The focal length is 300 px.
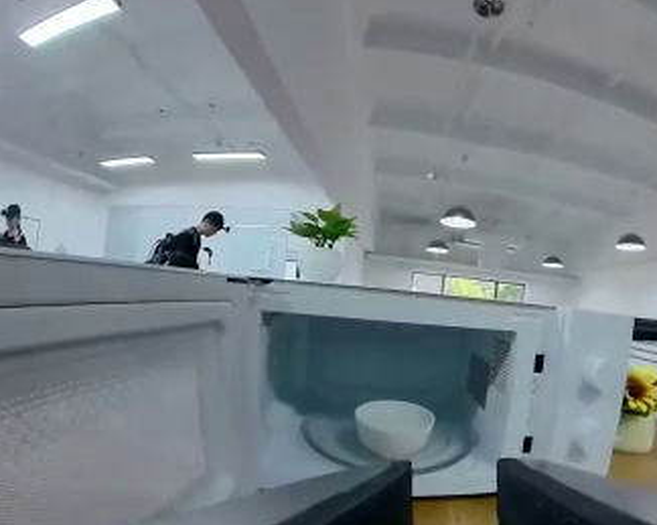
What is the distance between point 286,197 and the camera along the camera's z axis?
17.261 feet

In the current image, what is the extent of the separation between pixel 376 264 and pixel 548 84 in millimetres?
4379

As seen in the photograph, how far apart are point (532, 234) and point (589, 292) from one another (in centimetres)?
173.1

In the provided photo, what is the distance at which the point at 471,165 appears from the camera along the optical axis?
452.4cm

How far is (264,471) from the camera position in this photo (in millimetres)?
319

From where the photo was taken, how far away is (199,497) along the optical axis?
9.22 inches

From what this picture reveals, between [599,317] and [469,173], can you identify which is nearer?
[599,317]

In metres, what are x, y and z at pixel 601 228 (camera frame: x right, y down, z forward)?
(4.940, -0.891, 4.237)

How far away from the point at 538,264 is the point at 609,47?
4312mm

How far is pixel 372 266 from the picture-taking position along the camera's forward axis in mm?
6253

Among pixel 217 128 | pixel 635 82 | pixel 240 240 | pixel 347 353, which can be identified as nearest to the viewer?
pixel 347 353

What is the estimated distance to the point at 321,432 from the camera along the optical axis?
1.261 feet

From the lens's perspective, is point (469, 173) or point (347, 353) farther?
point (469, 173)

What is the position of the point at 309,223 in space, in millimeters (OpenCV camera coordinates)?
(-26, -50, 424)

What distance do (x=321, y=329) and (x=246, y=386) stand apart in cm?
25.8

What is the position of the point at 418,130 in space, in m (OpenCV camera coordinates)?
(1.159, -1.910, 4.174)

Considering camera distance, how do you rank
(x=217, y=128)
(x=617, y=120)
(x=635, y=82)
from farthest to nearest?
(x=217, y=128)
(x=617, y=120)
(x=635, y=82)

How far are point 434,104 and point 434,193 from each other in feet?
6.446

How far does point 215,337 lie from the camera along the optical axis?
27.7 centimetres

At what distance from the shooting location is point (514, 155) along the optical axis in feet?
12.955

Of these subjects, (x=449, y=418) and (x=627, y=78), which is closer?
(x=449, y=418)

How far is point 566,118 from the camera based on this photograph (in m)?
3.010

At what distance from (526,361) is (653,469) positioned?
0.346m
